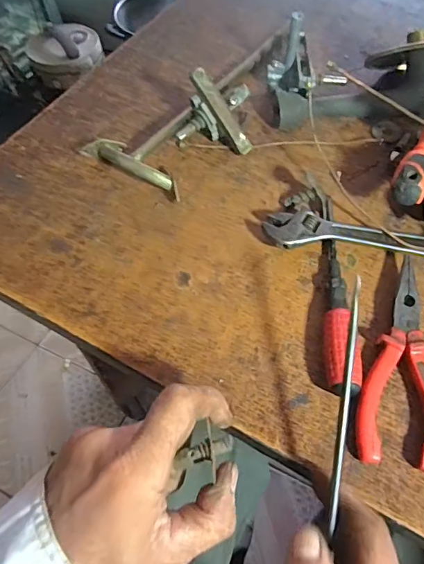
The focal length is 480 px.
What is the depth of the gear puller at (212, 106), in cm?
41.5
